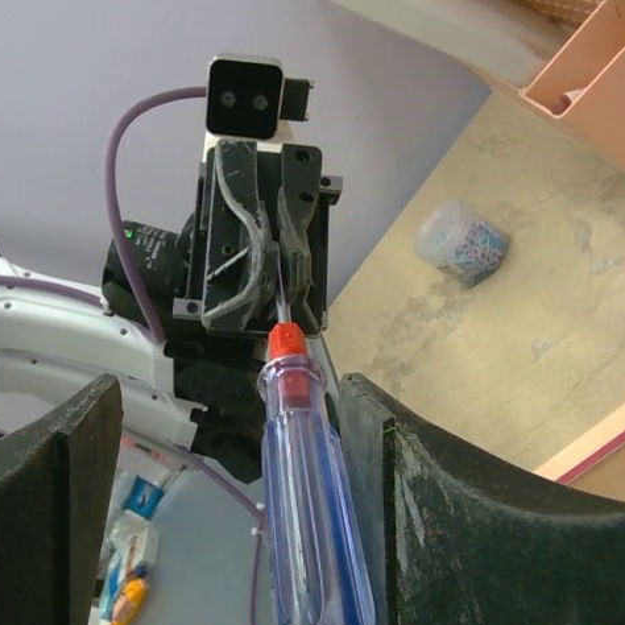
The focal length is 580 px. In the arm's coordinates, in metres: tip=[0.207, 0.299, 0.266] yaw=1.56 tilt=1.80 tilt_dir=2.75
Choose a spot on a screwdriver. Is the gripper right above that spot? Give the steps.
Screwdriver: at (317, 559)
Spot straight below the gripper: (276, 408)
Gap right in the image ≈ -0.004 m
Gap up in the image ≈ -0.044 m
Image right, in the arm's axes = (cos(yaw), sin(yaw)) = (cos(1.56), sin(1.56)) = (0.011, 1.000)
Image up, in the arm's axes = (-sin(yaw), cos(yaw)) = (-1.000, 0.011)
Move = gap right × image right + gap up × image up = -0.004 × (0.011, 1.000) + (-0.044) × (-1.000, 0.011) = (0.044, -0.004) m
Goal = tip + move = (0.207, 0.299) + (0.044, -0.004) = (0.251, 0.295) m
Length of the move = √(0.044² + (-0.004)²) = 0.044 m
Lined up (within 0.02 m)? 0.044 ≥ 0.02, so no
